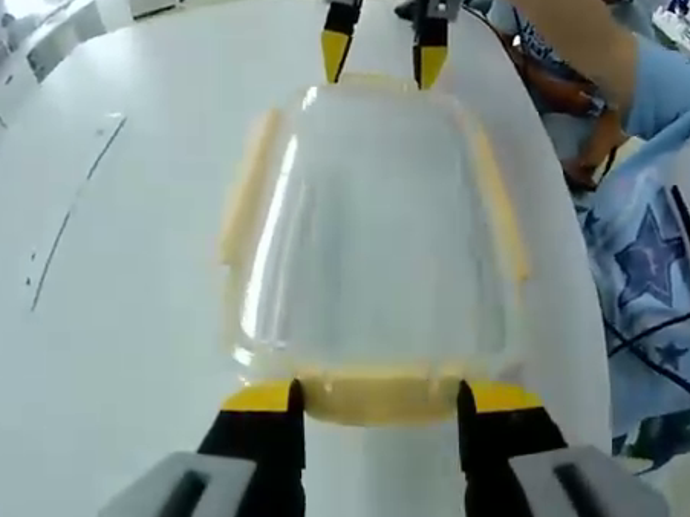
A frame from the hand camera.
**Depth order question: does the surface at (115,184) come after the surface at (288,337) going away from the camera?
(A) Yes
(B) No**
(A)

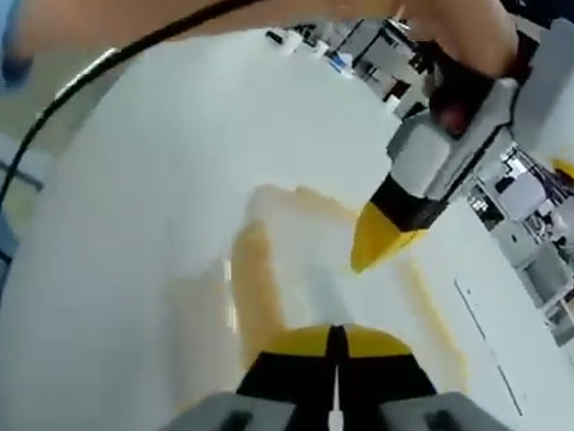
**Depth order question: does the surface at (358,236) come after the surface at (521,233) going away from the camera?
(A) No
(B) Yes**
(A)

